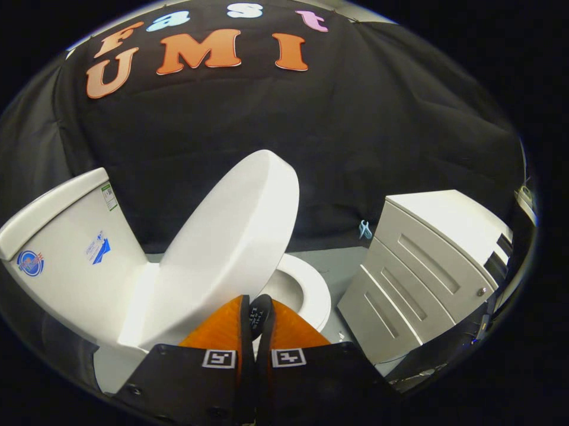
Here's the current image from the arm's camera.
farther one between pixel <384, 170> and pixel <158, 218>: pixel <384, 170>
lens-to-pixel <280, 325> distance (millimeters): 96
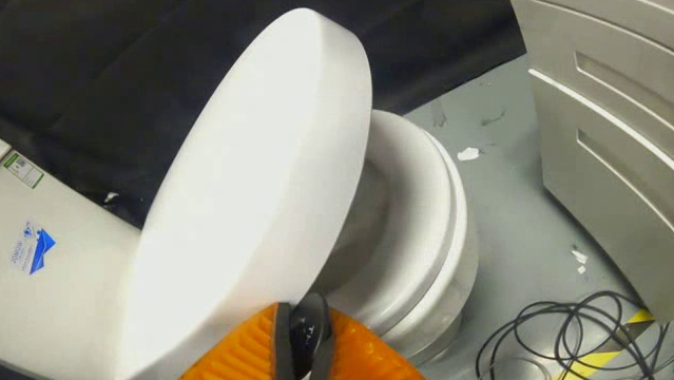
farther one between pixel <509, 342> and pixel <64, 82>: pixel <64, 82>
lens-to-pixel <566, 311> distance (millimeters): 457
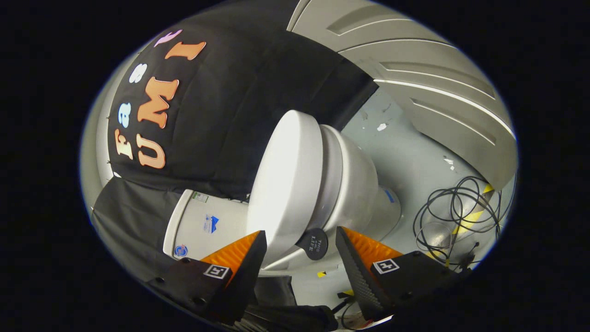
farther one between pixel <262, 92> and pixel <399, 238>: pixel <262, 92>
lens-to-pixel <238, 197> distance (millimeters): 1411
